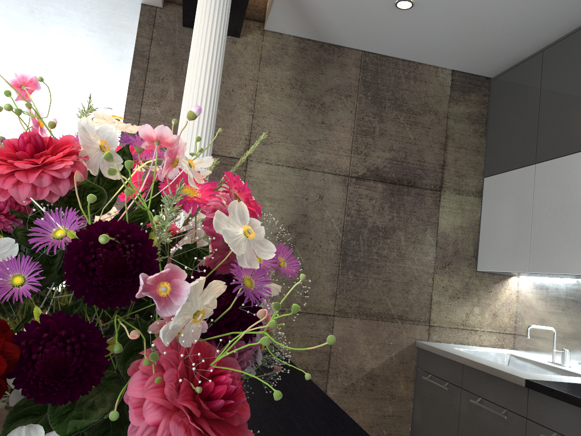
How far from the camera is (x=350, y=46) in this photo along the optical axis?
3738mm

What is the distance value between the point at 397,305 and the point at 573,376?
117cm

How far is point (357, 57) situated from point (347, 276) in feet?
5.34

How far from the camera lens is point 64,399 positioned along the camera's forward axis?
0.40 m

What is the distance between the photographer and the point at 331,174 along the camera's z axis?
144 inches

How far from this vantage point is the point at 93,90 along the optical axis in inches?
216

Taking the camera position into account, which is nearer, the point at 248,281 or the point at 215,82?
the point at 248,281

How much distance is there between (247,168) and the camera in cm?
352

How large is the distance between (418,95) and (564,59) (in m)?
1.01

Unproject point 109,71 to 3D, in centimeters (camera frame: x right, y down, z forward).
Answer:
(-175, -141, 486)

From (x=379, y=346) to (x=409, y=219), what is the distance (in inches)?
37.2

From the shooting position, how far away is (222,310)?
515 mm

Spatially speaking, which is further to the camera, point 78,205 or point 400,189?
point 400,189

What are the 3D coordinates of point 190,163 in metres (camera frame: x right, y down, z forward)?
(-0.11, -0.06, 0.55)

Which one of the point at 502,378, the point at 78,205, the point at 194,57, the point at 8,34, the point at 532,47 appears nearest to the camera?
the point at 78,205

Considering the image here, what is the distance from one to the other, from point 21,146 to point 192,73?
1897 mm

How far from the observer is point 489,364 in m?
2.88

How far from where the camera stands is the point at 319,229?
3.59m

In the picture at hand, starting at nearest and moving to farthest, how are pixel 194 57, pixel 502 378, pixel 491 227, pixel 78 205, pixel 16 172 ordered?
pixel 16 172, pixel 78 205, pixel 194 57, pixel 502 378, pixel 491 227

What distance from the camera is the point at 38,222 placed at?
44cm

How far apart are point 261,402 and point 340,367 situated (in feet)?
7.52

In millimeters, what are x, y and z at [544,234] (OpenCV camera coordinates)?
(1585, 101, 3134)
